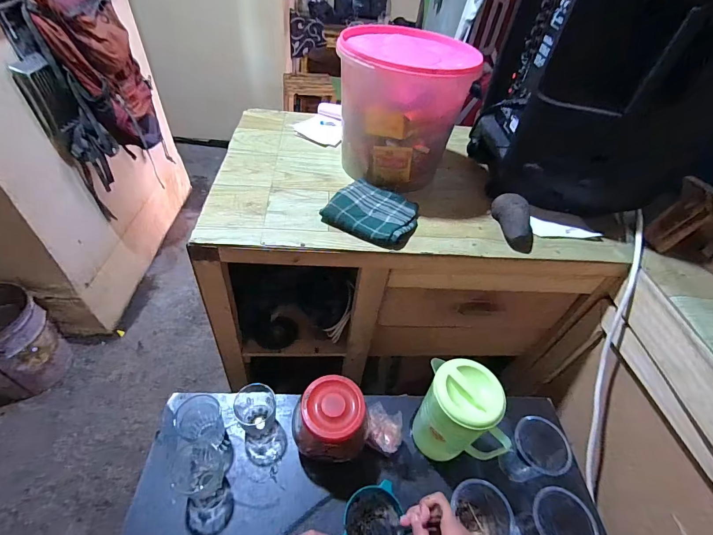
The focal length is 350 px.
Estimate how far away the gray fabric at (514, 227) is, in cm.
65.2
